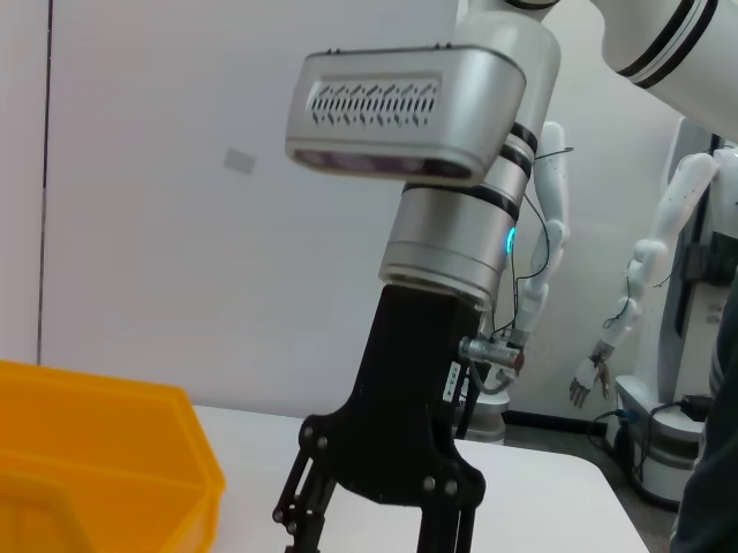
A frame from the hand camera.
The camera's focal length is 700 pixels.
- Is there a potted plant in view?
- No, there is no potted plant in view.
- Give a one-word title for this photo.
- Robotics
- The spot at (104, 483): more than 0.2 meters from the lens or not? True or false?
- true
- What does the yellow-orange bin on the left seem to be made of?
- Plastic
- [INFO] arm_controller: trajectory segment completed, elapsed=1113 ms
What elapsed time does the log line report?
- 1113 ms
